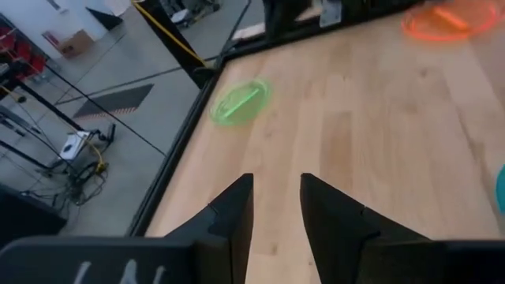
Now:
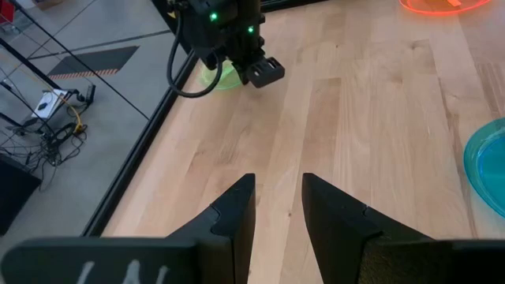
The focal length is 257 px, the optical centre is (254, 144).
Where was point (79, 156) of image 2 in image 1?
[101, 194]
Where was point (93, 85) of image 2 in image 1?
[113, 124]
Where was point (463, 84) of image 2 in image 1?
[483, 111]
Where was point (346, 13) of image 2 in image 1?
[351, 43]
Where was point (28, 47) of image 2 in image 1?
[54, 94]
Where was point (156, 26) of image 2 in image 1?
[171, 63]
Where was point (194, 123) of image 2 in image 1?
[207, 166]
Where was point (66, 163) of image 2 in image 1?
[89, 202]
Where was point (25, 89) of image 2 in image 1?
[53, 133]
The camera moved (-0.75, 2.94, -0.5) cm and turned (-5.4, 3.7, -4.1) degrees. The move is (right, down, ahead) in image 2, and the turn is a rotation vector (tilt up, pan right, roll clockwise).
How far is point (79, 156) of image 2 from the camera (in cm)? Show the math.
In image 1: (101, 194)
Lens distortion: small
Without the rotation = (101, 194) rotated by (5.4, -3.7, 4.1) degrees = (77, 159)
Disparity in y = 159 − 156 = 3 px, too small to triangulate
Estimated depth ≈ 215.0 cm
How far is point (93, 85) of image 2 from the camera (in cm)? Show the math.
In image 1: (113, 124)
Lens distortion: small
Without the rotation = (113, 124) rotated by (5.4, -3.7, 4.1) degrees = (91, 87)
Disparity in x = 91 − 93 = -2 px, too small to triangulate
Estimated depth ≈ 277.4 cm
